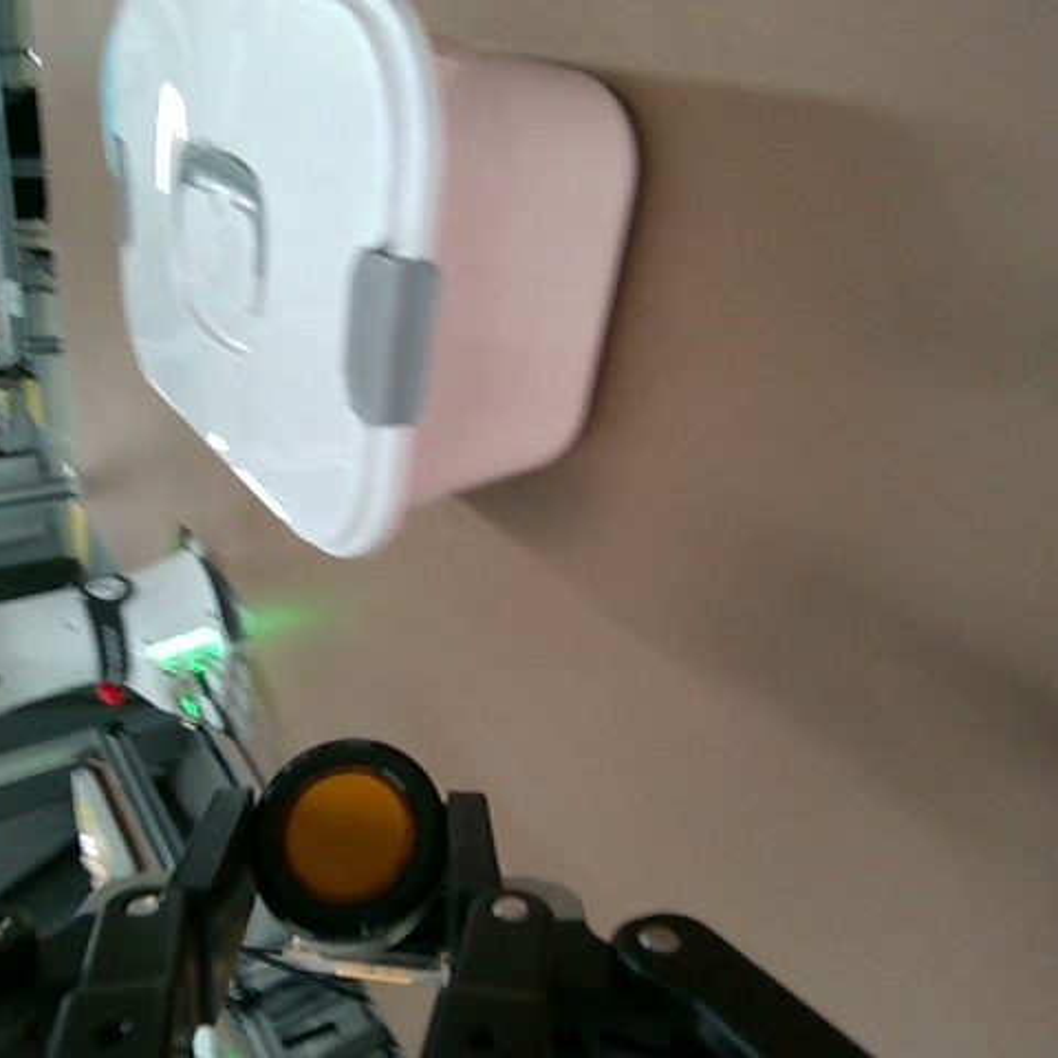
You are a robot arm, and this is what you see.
how wide is the switch at pixel x=347, y=832, more than 7 centimetres?
Nope

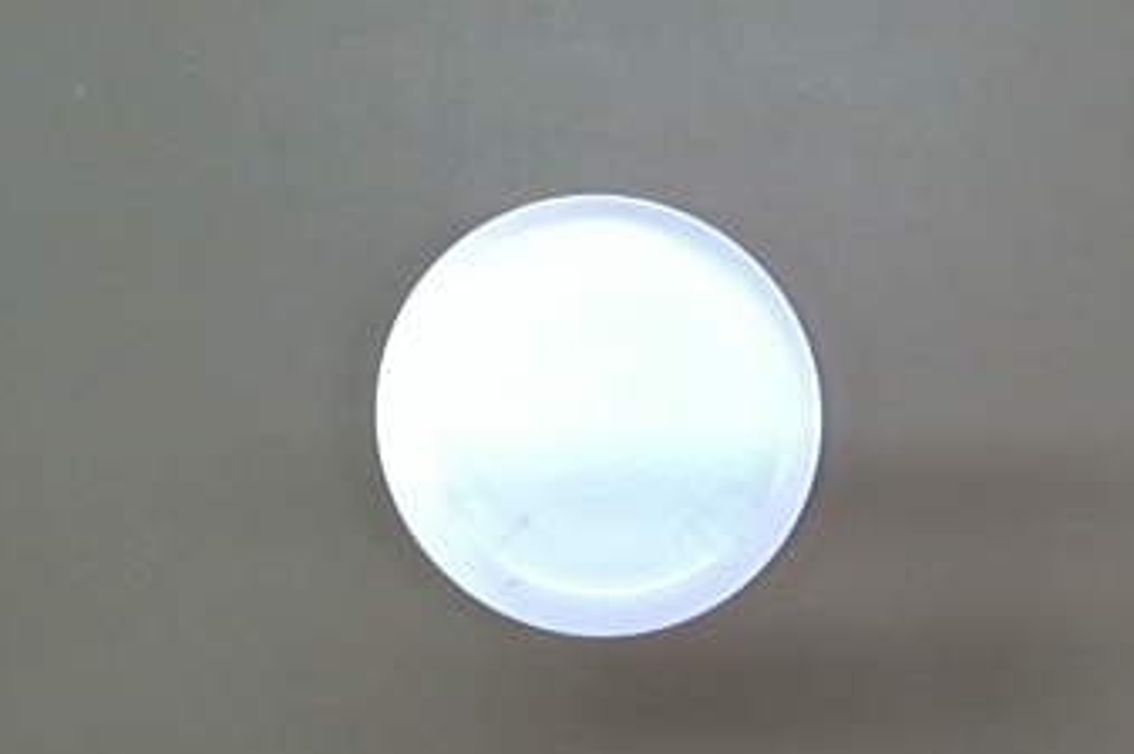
how wide is the small white plate at pixel x=600, y=415, more than 10 centimetres?
Yep

